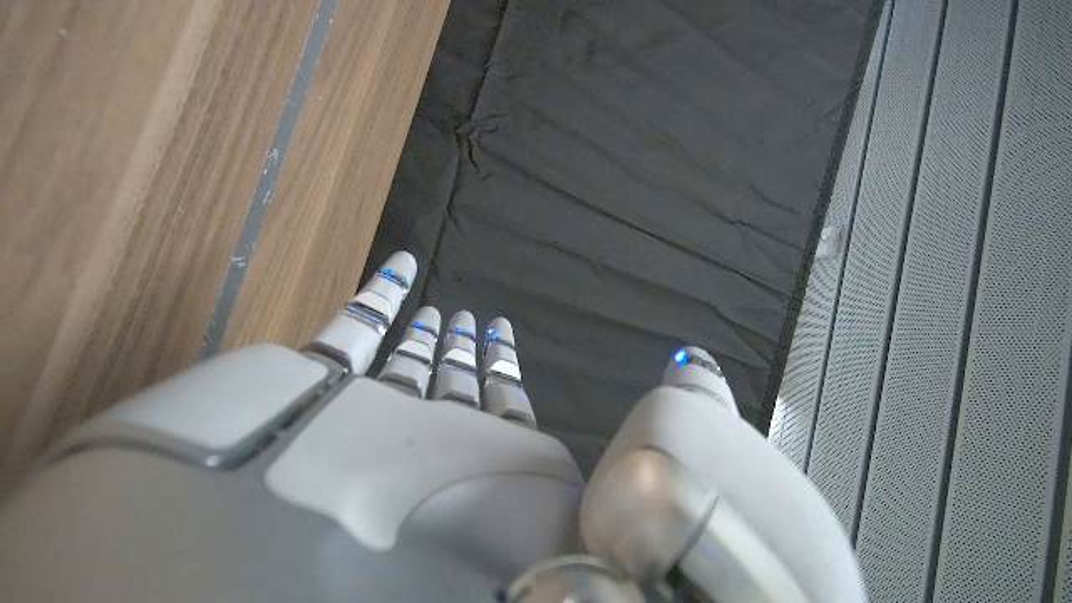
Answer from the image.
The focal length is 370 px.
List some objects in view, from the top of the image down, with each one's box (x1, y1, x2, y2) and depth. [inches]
- black fabric sheet: [367, 0, 873, 471], 27.9 in
- gray perforated metal panel: [856, 0, 1012, 601], 43.3 in
- brown wooden panel: [224, 0, 449, 347], 12.7 in
- gray perforated metal panel: [809, 2, 945, 533], 51.7 in
- gray perforated metal panel: [769, 3, 889, 469], 59.7 in

